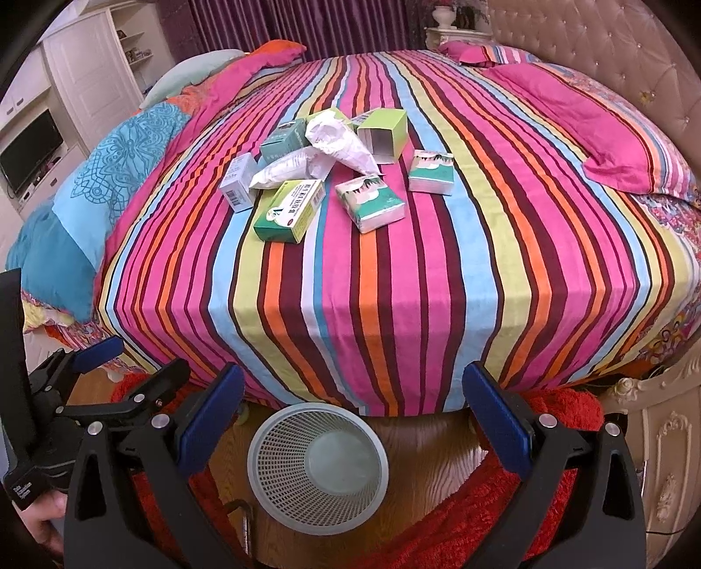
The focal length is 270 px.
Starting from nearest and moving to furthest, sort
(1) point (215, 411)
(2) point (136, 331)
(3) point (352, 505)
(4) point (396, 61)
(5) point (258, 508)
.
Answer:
(1) point (215, 411) < (2) point (136, 331) < (3) point (352, 505) < (5) point (258, 508) < (4) point (396, 61)

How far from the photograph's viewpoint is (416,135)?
1.245 ft

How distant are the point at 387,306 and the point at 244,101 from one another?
979mm

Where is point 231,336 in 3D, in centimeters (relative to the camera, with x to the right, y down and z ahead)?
(-14.2, 5.6, 28.4)

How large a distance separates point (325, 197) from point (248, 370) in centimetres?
25.6

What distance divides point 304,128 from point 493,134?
1.074 feet

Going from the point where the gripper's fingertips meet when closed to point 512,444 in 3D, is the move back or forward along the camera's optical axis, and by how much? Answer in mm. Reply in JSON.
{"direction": "back", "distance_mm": 62}

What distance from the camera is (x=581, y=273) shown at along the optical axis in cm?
21.0

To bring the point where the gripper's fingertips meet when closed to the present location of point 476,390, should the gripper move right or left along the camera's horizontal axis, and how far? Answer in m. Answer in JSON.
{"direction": "right", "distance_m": 0.050}

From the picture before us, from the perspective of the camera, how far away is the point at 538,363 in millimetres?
286

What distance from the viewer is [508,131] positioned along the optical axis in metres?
0.367

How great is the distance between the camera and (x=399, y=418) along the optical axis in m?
0.591

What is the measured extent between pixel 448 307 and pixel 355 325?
88mm

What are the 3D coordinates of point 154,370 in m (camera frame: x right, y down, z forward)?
(-0.425, 0.175, 0.432)

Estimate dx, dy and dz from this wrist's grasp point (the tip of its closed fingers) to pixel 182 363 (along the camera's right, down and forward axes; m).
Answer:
(-0.109, 0.011, 0.010)

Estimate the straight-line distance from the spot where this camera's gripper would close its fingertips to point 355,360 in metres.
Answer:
0.167

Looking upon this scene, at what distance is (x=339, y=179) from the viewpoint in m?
0.338

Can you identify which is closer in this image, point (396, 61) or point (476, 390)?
point (476, 390)

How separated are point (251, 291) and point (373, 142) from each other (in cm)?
24.3

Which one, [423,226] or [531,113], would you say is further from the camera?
[531,113]

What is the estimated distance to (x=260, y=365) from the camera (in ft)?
1.070

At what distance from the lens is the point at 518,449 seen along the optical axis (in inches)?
2.49

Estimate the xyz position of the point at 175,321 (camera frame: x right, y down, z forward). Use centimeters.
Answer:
(-23.0, 4.3, 28.8)

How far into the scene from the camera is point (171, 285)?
30.0cm

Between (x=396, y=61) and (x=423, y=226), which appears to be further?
(x=396, y=61)

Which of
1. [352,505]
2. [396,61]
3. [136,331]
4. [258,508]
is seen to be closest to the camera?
[136,331]

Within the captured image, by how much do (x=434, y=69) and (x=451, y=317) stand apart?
942 mm
